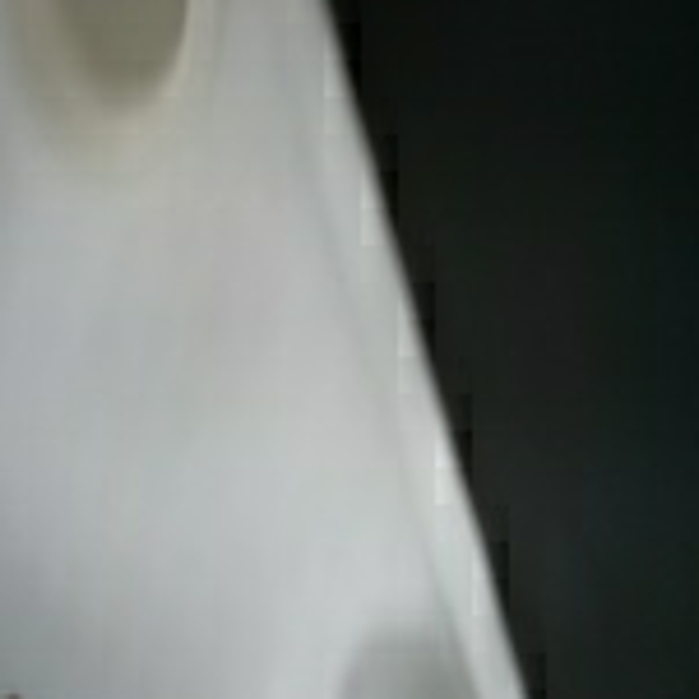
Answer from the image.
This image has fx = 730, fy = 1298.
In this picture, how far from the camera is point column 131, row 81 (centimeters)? 11.7 centimeters
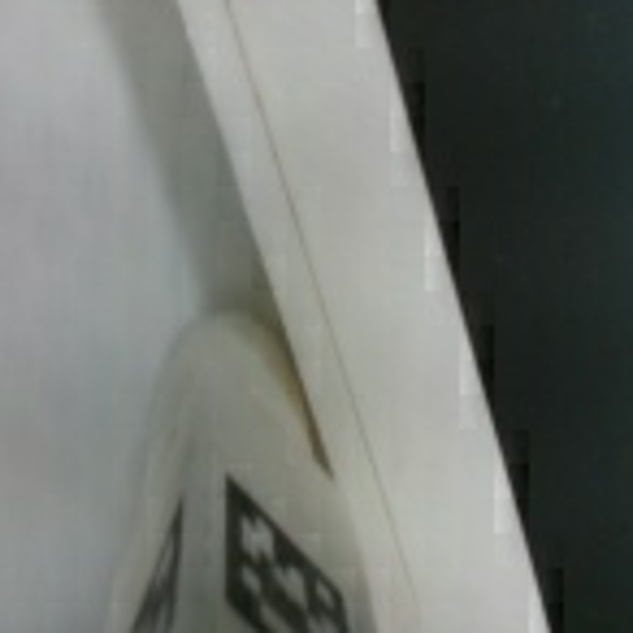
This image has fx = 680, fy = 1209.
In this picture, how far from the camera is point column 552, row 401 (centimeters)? 15.6 centimeters
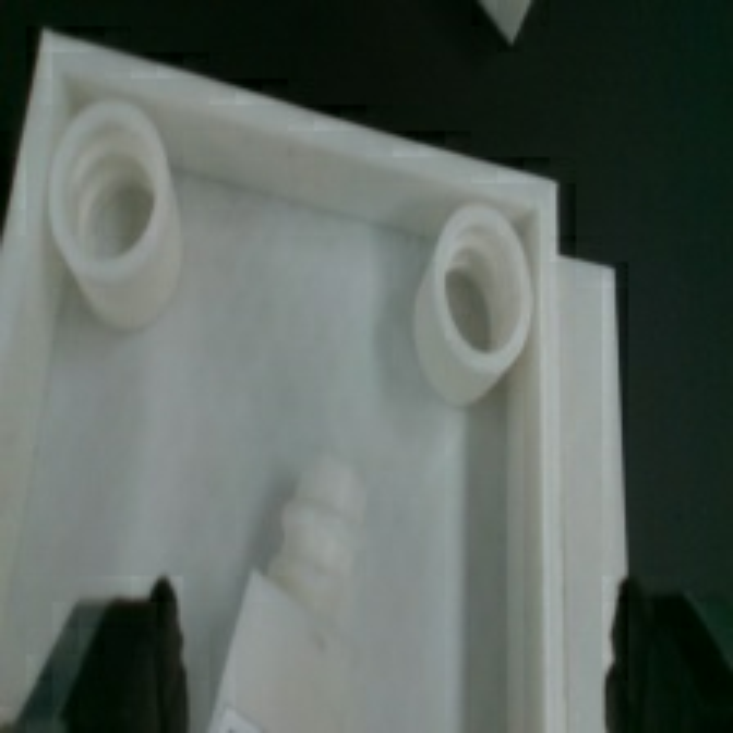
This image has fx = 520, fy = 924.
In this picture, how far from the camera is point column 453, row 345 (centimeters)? 16.2 centimeters
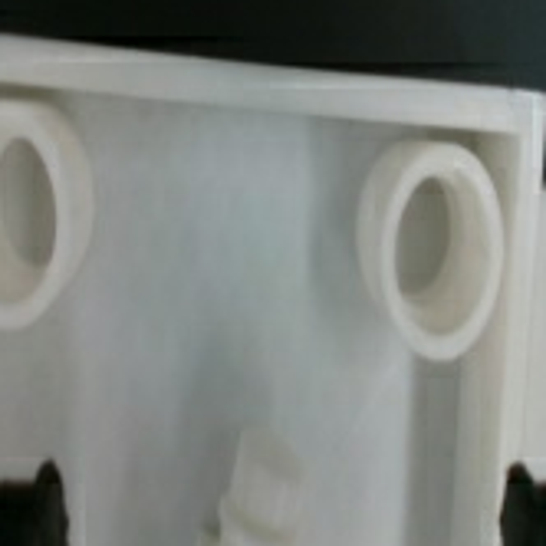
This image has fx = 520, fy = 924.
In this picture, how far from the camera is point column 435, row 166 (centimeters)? 13.8 centimeters
